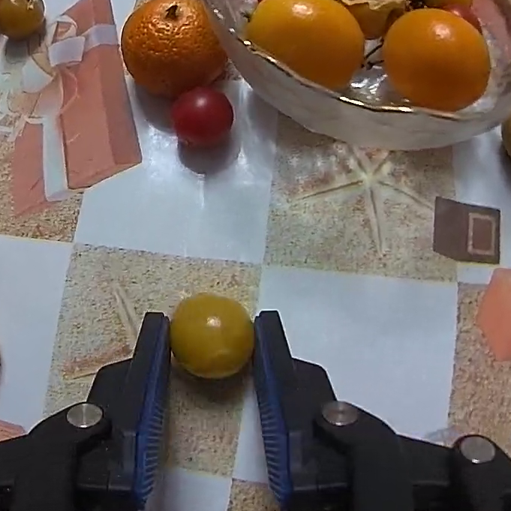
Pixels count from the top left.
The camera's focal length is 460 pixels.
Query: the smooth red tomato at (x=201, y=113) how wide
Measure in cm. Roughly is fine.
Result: 2
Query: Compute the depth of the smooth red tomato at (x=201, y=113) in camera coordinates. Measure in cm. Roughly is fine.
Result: 14
